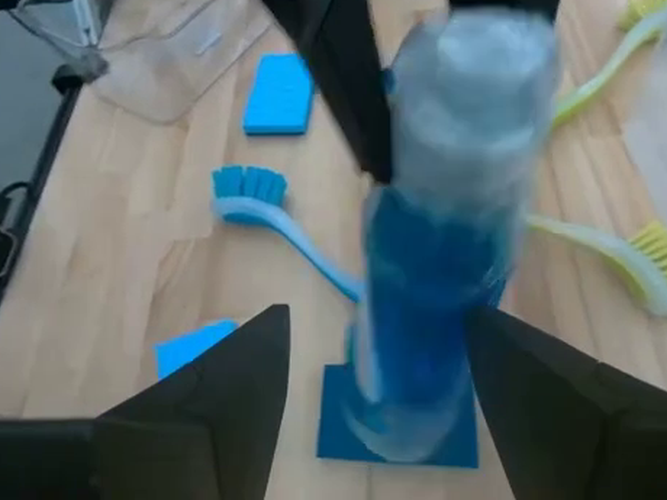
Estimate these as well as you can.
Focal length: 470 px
Query: How far is the bottle at 474,67 from where the fingertips are? A rough figure will do.
Result: I estimate 57 millimetres.
